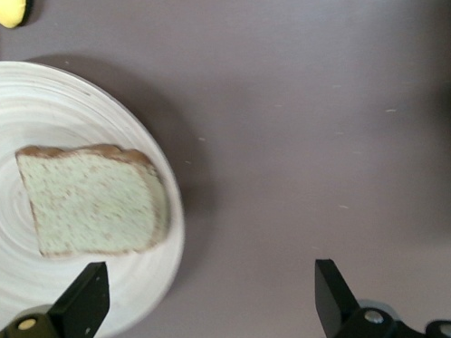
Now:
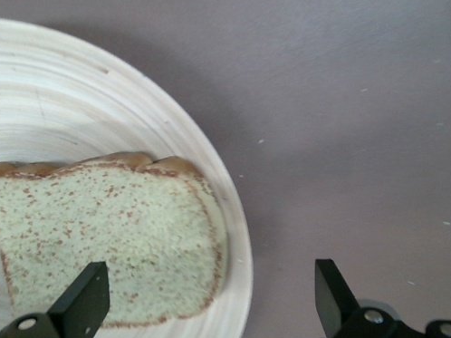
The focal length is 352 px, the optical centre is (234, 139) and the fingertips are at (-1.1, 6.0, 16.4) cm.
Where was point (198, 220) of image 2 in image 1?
[144, 191]
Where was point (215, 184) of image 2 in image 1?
[159, 168]
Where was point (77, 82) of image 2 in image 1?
[72, 99]
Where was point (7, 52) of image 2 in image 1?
[30, 80]
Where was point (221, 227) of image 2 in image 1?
[160, 197]
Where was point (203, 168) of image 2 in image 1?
[151, 157]
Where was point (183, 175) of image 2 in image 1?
[134, 162]
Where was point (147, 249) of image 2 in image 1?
[115, 206]
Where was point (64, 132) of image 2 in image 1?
[67, 129]
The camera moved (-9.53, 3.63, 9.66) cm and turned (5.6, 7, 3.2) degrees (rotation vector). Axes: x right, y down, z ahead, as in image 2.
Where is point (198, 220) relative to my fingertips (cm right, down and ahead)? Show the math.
In image 1: (144, 191)
Lens distortion: small
Corrected for the turn = (144, 191) rotated by (-5.6, -7, -3.2) degrees = (98, 236)
Shift in x = 98 - 198 = -100 px
Pixels from centre = 98 - 234 = -136 px
Depth = (focal length · move right - pixels from centre · move ahead) / shift = (352 · (-9.53) - (-136) · 9.66) / (-100) = (-3354.56 - (-1313.76)) / (-100) = -2040.8 / (-100) = 20.4 cm
Right of the camera = (x - centre x) · depth / focal length = (198 - 234) · 20.4 / 352 = -2.1 cm
Down from the camera = (y - centre y) · depth / focal length = (220 - 139) · 20.4 / 352 = 4.7 cm
From the fingertips = (right, down, depth) - fingertips = (-2.1, 4.7, 20.4) - (-1.1, 6.0, 16.4) = (-1.0, -1.3, 4.0) cm
Between the fingers? no
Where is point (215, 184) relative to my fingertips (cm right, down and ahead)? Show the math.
In image 1: (159, 168)
Lens distortion: small
Corrected for the turn = (159, 168) rotated by (-5.6, -7, -3.2) degrees = (114, 210)
Shift in x = 114 - 215 = -101 px
Pixels from centre = 114 - 234 = -120 px
Depth = (focal length · move right - pixels from centre · move ahead) / shift = (352 · (-9.53) - (-120) · 9.66) / (-101) = (-3354.56 - (-1159.2)) / (-101) = -2195.36 / (-101) = 21.7 cm
Right of the camera = (x - centre x) · depth / focal length = (215 - 234) · 21.7 / 352 = -1.2 cm
Down from the camera = (y - centre y) · depth / focal length = (184 - 139) · 21.7 / 352 = 2.8 cm
From the fingertips = (right, down, depth) - fingertips = (-1.2, 2.8, 21.7) - (-1.1, 6.0, 16.4) = (-0.1, -3.2, 5.3) cm
Between the fingers? no
